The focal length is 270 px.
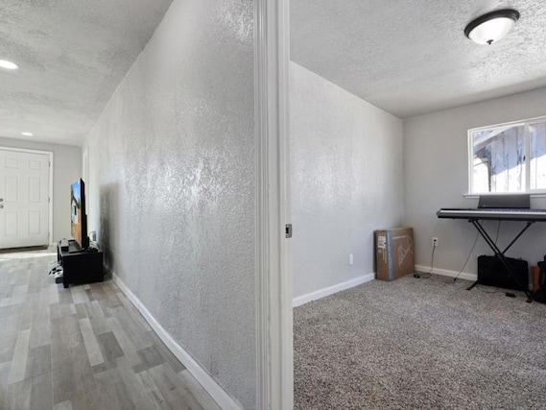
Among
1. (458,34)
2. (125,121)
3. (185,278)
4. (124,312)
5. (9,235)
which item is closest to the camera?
(185,278)

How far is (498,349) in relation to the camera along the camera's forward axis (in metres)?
1.77

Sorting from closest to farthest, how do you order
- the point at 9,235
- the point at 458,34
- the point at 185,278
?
the point at 185,278
the point at 458,34
the point at 9,235

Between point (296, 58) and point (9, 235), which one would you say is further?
point (9, 235)

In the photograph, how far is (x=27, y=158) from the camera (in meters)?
5.74

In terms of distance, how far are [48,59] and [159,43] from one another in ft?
4.56

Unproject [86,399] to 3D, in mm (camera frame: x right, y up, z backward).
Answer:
(-936, -984, -1392)

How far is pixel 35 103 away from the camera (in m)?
3.77

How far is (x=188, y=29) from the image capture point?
5.54 ft

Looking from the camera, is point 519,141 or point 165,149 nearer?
point 165,149

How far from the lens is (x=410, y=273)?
3.70 meters

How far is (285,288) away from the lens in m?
1.09

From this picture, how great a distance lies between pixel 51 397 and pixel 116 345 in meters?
0.49

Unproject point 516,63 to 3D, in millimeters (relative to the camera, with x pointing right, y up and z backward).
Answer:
(2319, 1340, -2433)

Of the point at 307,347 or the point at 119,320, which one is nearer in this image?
the point at 307,347

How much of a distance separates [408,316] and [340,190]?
4.77ft

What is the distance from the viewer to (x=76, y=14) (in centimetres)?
204

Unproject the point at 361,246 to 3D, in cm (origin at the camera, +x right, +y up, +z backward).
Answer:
(113, -52, -333)

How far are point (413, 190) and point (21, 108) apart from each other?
5809mm

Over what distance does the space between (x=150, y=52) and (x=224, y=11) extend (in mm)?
1305

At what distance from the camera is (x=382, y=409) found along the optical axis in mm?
1273

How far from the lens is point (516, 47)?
219 cm

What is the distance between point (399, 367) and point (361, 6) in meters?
2.37
